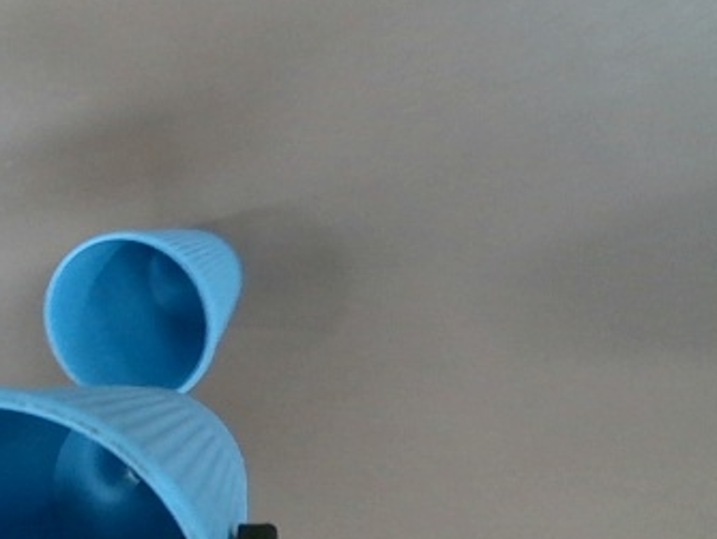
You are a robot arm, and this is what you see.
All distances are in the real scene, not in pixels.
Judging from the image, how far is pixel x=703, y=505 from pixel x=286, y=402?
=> 238 mm
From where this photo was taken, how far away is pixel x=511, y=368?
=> 469 mm
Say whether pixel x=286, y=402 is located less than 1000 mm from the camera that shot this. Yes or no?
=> yes
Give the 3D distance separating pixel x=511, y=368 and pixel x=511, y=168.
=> 110 mm
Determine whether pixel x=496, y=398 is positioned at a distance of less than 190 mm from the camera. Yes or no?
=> no
